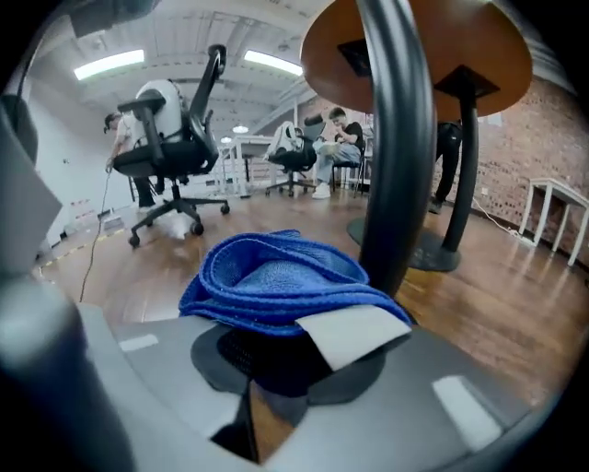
### What depth would a depth sensor at the camera report for the surface at 350,129? I need it in feet. A rough figure will do.
4

### Range to the surface at 275,142? I need it in feet. A rough figure will do.
5

### What distance is the seated person from the camera at? I need it in feet. A rough figure will do.
5

